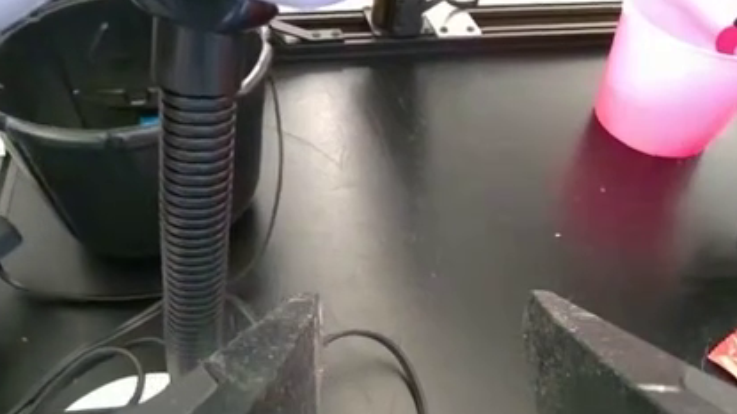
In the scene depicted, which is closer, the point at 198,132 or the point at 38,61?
the point at 198,132

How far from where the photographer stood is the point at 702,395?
0.065 m

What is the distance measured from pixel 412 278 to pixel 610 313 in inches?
5.65

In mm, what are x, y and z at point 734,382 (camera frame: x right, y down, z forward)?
(244, 118, 378)

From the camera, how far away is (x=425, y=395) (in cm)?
35.4

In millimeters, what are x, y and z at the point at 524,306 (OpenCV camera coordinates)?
(111, 71, 407)

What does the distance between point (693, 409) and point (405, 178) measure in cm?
42.9

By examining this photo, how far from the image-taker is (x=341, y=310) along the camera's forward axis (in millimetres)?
393

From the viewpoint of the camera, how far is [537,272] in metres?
0.430

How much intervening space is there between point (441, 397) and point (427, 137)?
0.252 m

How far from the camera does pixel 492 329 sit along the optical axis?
0.391 m

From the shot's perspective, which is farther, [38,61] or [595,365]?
[38,61]

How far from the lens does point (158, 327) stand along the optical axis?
1.158 ft

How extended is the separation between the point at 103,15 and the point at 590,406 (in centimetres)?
44.0

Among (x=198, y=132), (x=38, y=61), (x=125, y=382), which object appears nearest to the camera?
(x=198, y=132)

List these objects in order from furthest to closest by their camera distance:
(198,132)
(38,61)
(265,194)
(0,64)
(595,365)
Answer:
(265,194), (38,61), (0,64), (198,132), (595,365)

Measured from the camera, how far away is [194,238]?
0.585 feet

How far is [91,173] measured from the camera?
0.313m

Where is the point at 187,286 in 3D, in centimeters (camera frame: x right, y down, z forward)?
(-6.0, 2.7, 19.0)

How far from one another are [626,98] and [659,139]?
0.160ft

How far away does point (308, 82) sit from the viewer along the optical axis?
1.884 ft

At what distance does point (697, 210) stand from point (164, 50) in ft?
1.580
